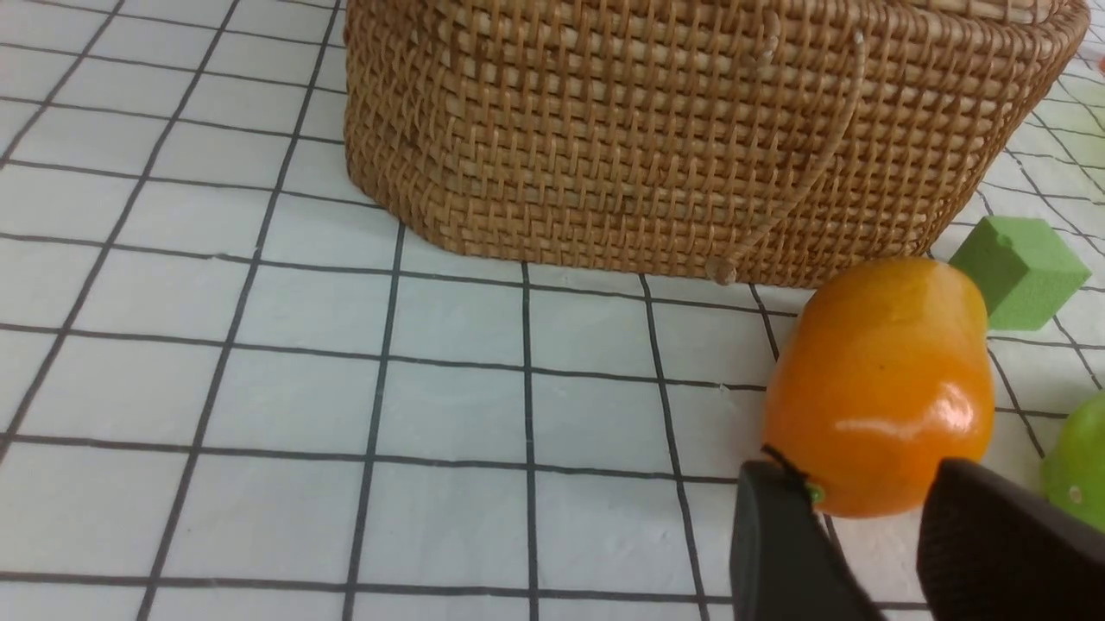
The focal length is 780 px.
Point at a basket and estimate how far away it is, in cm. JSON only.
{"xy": [647, 129], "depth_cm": 27.4}
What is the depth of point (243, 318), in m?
0.270
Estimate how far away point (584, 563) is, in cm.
22.9
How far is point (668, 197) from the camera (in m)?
0.297
